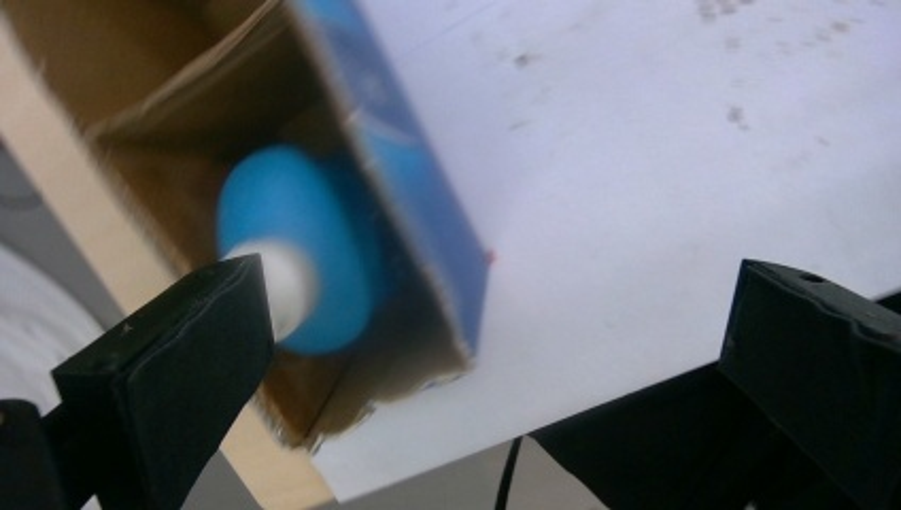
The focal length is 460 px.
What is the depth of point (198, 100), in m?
0.186
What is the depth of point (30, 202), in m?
1.080
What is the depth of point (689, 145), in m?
0.304
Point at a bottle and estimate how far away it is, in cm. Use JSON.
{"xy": [298, 211], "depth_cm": 16.9}
